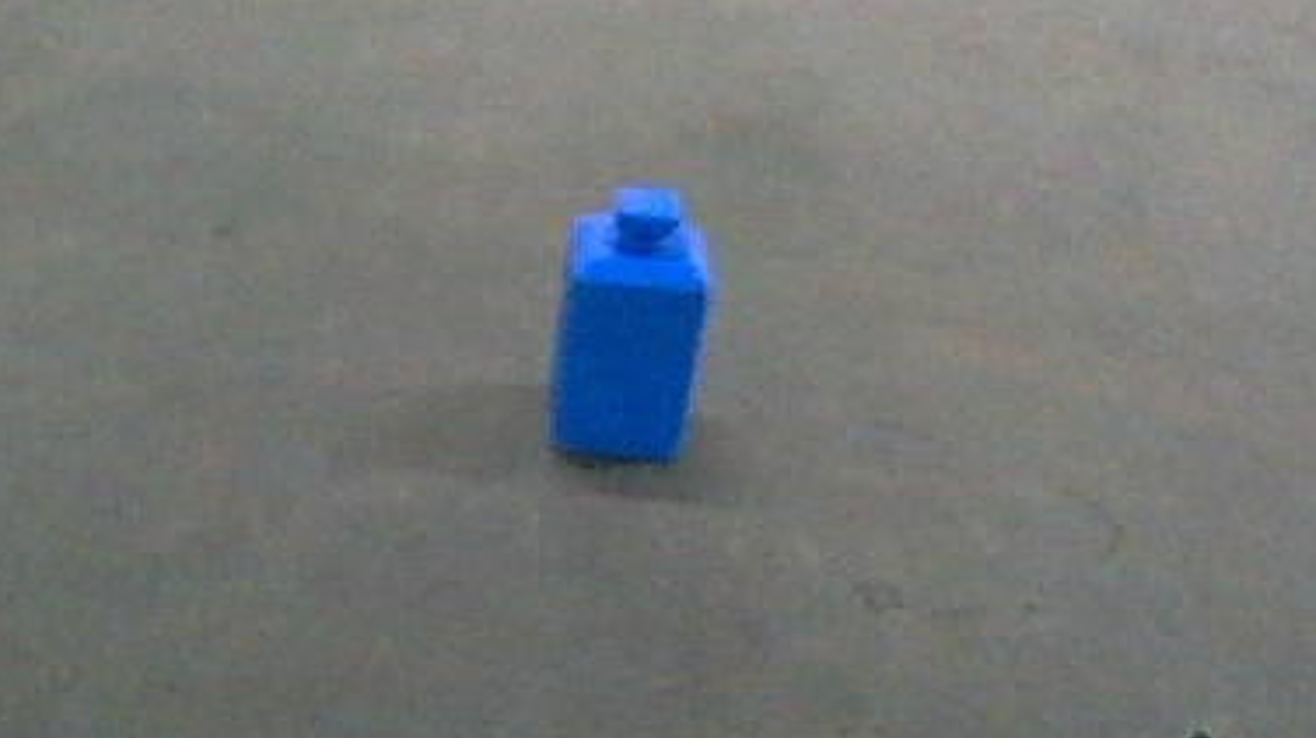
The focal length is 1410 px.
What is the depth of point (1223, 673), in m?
0.43
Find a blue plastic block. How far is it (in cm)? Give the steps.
Location: (642, 281)
Edges: (615, 455), (651, 192)
Apparent span = √((651 − 615)² + (455 − 192)²) = 265 px
Real span ≈ 9.3 cm
Distance from the camera = focal length × real span ÷ apparent span = 1410 × 9.3 ÷ 265 = 49.5 cm
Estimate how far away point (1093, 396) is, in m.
0.56
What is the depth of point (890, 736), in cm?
39.3
